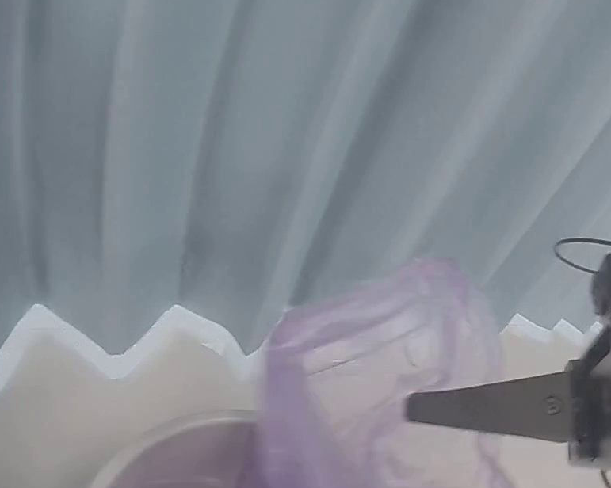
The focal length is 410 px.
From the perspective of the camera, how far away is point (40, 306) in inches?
22.41

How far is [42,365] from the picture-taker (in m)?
0.51

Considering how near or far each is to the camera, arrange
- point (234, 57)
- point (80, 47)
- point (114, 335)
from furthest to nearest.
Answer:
point (114, 335)
point (234, 57)
point (80, 47)

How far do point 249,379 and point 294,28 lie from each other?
1.501 feet

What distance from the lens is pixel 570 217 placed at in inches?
26.40

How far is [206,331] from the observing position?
0.64 meters

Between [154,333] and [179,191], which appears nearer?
[179,191]

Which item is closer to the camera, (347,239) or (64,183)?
(64,183)

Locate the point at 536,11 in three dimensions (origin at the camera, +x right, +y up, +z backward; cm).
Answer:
(23.3, 26.4, -38.1)

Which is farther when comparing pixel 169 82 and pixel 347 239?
pixel 347 239

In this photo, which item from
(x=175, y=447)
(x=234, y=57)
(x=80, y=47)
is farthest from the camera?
(x=234, y=57)

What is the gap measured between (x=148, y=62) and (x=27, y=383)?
425mm

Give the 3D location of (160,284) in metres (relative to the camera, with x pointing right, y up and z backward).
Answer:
(-0.199, -0.050, -0.559)

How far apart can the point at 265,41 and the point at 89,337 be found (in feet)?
1.43

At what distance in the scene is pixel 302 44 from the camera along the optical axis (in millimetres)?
393

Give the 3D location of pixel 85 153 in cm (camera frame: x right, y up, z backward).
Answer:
(-21.7, 9.5, -39.6)

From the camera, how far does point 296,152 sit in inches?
17.10

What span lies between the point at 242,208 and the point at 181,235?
0.10 metres

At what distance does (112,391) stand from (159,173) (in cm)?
29.4

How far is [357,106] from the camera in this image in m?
0.48

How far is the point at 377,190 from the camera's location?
537 mm

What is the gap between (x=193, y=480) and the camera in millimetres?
306

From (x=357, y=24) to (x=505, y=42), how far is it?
0.579ft
